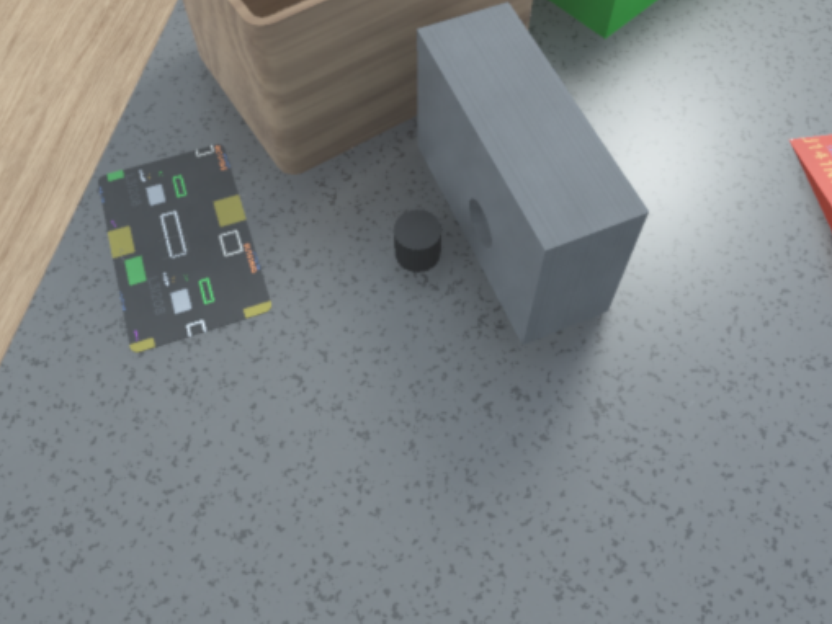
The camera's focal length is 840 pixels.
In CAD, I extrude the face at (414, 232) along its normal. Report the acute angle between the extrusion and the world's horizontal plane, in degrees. 90
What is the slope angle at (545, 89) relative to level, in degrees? 0
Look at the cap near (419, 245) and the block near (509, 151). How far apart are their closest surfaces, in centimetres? 1.1
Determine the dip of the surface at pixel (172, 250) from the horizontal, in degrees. 0
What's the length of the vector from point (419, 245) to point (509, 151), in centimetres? 5.9
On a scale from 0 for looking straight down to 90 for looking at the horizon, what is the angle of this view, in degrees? 27
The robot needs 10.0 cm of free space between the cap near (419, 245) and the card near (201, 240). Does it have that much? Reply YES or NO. NO.
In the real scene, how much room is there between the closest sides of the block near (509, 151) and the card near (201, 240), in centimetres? 7.9
